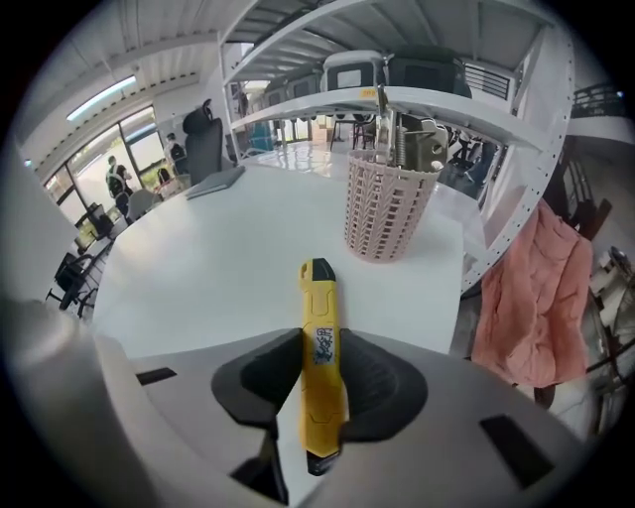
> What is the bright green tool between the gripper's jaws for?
The tool between the jaws is yellow and black rather than green, and it looks like a utility knife for cutting.
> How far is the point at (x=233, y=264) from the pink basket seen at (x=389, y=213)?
8.0 inches.
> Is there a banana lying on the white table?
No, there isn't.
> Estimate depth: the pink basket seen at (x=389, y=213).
5.3 inches.
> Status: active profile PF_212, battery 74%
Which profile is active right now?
The active profile is PF_212.
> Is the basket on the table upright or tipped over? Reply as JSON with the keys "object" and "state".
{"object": "basket", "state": "upright"}
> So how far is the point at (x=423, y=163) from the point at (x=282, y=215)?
9.0 inches.
